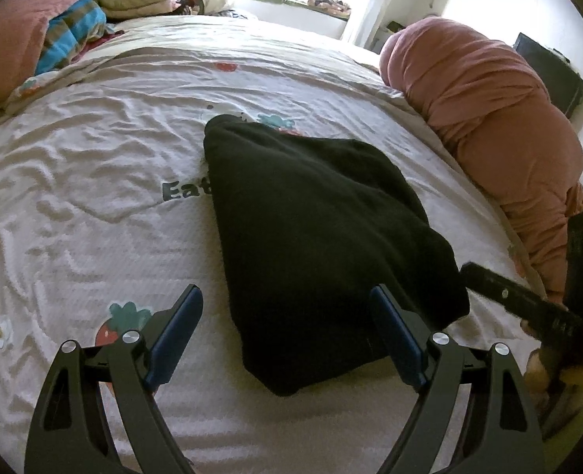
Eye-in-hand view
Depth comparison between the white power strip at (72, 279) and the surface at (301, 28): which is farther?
not in this picture
Where in the image do you see the bed, and how far from the camera (in centimetres)?
(89, 218), 16.7cm
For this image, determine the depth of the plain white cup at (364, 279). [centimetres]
not in the image
What's the length of the vector from the surface at (105, 98) to the surface at (129, 114)? [centimetres]
8.8
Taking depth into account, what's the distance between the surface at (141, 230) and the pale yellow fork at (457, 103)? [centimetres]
not in view
Need to know the nearer one: the surface at (334, 251) or the surface at (418, 101).
surface at (334, 251)
